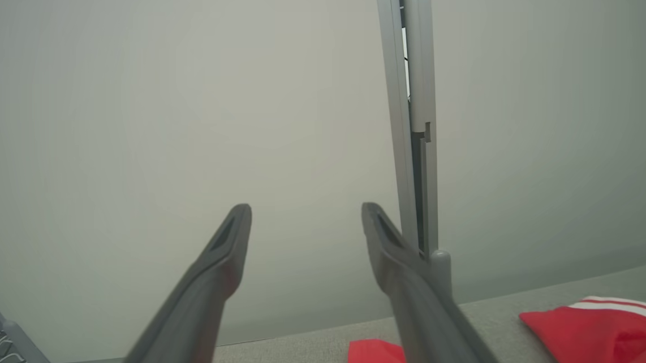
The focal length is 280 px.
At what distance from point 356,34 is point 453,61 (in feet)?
0.492

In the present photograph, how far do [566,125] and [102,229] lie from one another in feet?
2.713

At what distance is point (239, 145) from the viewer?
44.0 centimetres

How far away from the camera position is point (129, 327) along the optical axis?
58.6cm

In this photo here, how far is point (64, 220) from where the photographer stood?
47.5 cm

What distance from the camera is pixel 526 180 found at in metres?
0.487

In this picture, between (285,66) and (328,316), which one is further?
(328,316)

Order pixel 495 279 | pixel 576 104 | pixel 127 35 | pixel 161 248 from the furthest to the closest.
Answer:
pixel 495 279 > pixel 161 248 > pixel 576 104 > pixel 127 35

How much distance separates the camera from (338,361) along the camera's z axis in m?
0.260

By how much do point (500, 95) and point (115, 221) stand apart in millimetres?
687

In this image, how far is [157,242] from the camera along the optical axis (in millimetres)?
502

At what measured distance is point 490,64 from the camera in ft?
1.364

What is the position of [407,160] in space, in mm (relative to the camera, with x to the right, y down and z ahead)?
(140, -36, 469)

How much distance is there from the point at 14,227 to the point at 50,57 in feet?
1.148

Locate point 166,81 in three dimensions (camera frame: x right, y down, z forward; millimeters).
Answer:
(-231, -149, 398)

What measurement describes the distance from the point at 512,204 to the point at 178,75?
0.597 meters

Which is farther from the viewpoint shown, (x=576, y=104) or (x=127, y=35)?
(x=576, y=104)

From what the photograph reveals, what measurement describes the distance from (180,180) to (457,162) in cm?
46.9

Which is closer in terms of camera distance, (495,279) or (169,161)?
(169,161)

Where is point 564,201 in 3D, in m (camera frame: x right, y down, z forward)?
(0.438, 0.037, 0.504)

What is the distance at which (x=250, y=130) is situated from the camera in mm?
432

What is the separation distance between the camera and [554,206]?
0.507 m

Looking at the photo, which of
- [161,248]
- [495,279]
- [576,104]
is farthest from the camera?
[495,279]
